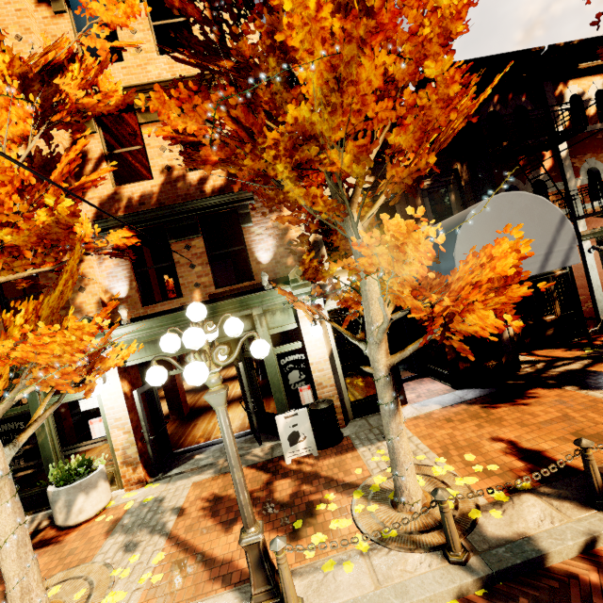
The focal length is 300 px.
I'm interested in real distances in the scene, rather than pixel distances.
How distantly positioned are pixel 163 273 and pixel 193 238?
52.5ft

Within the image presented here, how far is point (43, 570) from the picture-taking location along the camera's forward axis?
5.21m

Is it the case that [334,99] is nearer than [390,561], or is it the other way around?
[334,99]

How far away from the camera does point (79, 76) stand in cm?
386

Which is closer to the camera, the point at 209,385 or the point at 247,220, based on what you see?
the point at 209,385

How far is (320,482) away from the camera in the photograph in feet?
18.7

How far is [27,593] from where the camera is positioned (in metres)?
3.97

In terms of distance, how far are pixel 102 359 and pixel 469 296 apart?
5.41 metres

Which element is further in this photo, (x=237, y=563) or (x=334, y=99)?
(x=237, y=563)

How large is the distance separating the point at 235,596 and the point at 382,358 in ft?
11.8

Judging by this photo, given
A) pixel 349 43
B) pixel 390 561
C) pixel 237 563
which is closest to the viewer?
pixel 349 43

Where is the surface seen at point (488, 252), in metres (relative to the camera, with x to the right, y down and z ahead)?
(1.76, -0.46, 2.83)

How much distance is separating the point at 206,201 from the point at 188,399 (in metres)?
10.9

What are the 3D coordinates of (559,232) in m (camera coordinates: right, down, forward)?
(3.80, -1.02, 4.45)

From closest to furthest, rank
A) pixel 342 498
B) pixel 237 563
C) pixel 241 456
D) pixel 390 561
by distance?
pixel 390 561 < pixel 237 563 < pixel 342 498 < pixel 241 456

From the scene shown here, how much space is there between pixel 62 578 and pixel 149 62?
1073cm

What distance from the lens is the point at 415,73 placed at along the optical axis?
3428 mm

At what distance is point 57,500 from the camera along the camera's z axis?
6.14 m

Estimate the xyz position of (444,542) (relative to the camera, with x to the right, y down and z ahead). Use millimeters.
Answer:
(1809, 3050, 3820)

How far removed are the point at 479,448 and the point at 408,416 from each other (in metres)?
1.97

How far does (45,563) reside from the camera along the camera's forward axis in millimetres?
5371

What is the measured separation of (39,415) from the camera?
14.7 feet

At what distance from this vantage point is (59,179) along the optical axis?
361 cm
